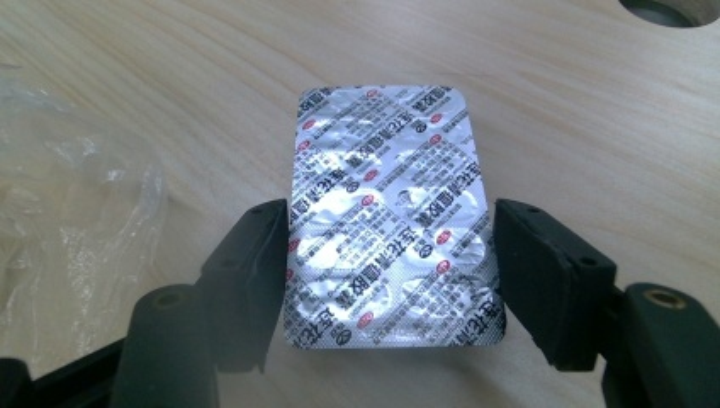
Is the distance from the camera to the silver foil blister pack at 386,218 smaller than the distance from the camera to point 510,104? Yes.
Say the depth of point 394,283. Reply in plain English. 4 inches, roughly.
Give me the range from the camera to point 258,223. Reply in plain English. 3 inches, roughly.
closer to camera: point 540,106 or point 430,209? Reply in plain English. Point 430,209 sits closer.
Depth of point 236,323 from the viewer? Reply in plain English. Maybe 3 inches.
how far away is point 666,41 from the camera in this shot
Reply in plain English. Somewhere near 7 inches.
